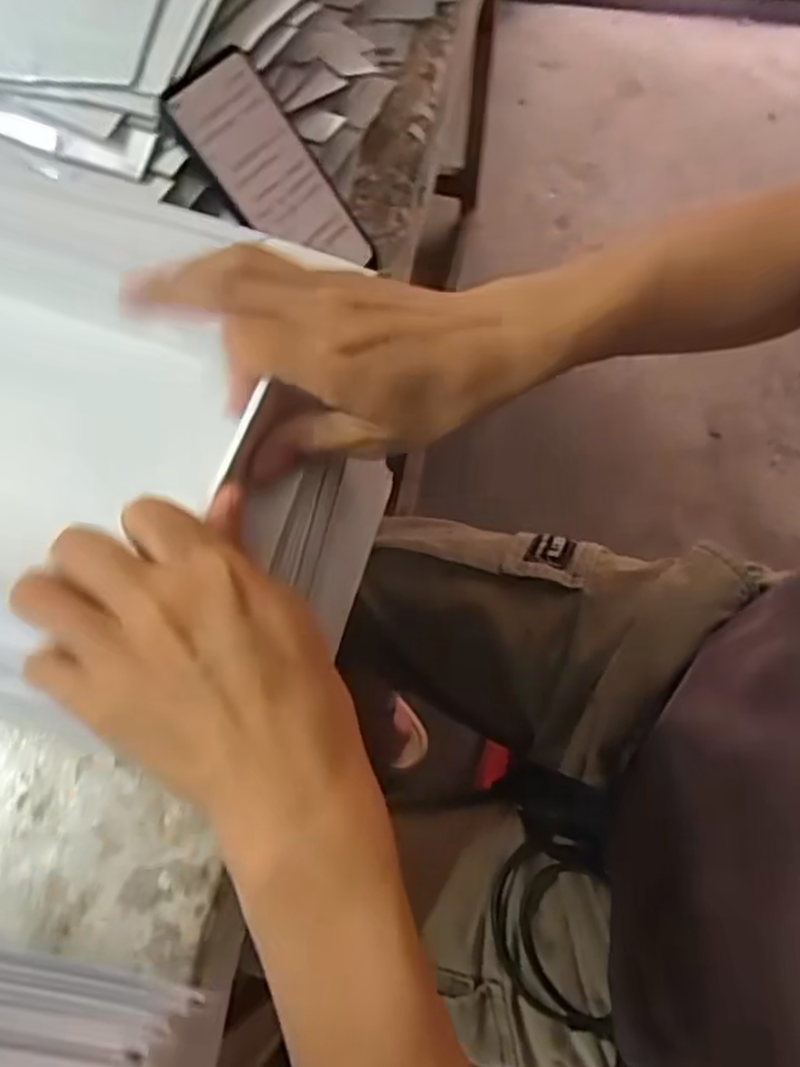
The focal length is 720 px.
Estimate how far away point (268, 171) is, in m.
0.47
